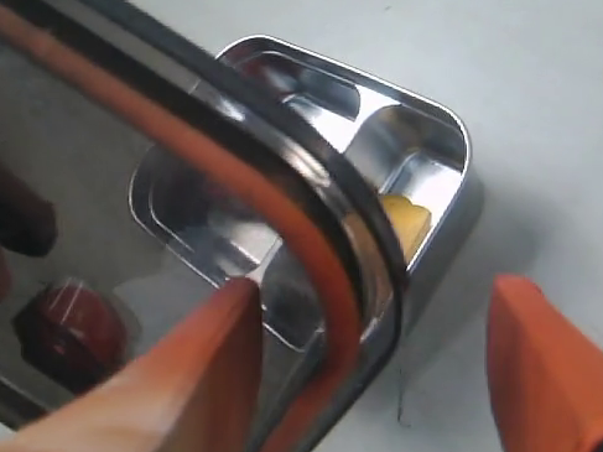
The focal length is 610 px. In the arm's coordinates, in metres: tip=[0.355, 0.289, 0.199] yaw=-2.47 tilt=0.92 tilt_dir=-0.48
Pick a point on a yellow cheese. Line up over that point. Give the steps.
Yellow cheese: at (407, 221)
Going straight down, the gripper lands at: (379, 321)
Error right in the picture ≈ -0.080 m (measured in the arm's xy plane; from this camera angle, the point appears right of the landing spot)
Error up in the picture ≈ 0.099 m
Picture right, in the arm's axes = (cos(yaw), sin(yaw)) = (cos(-2.47), sin(-2.47)) = (-0.783, -0.622)
Picture up, in the arm's axes = (-sin(yaw), cos(yaw)) = (0.622, -0.783)
Move = error right · picture right + error up · picture up = -0.080 · (-0.783, -0.622) + 0.099 · (0.622, -0.783) = (0.124, -0.028) m
New position = tip + move = (0.355, 0.289) + (0.124, -0.028) = (0.479, 0.261) m
Distance to move = √(0.124² + (-0.028)²) = 0.127 m
Already lined up (within 0.02 m)? 0.127 ≥ 0.02, so no
